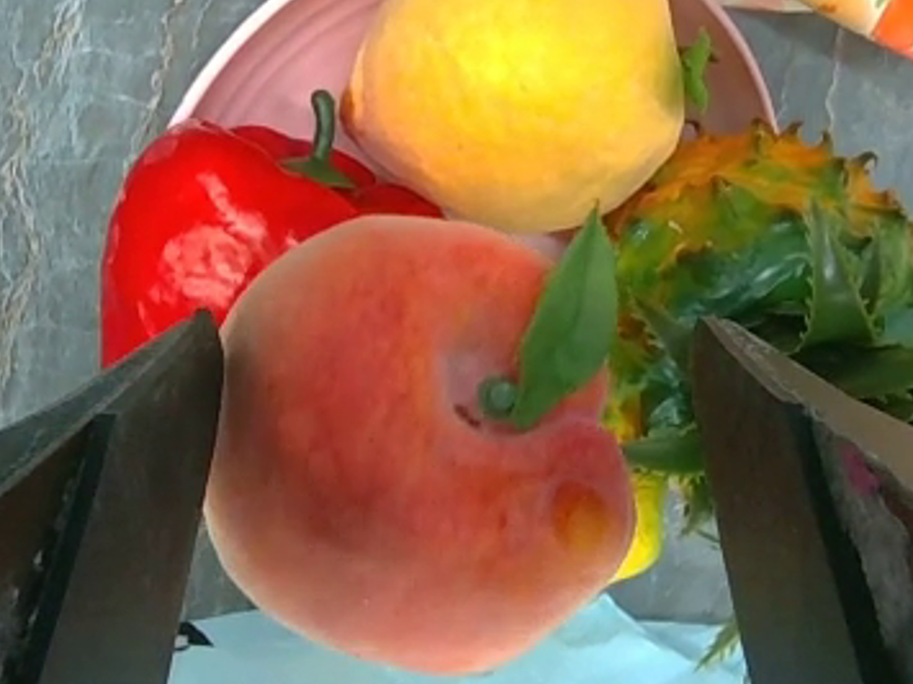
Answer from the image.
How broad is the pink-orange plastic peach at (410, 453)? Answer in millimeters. 58 millimeters
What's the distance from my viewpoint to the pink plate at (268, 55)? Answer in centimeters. 24.9 centimeters
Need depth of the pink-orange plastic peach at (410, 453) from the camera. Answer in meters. 0.133 meters
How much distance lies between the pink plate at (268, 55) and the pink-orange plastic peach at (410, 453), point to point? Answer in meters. 0.142 meters
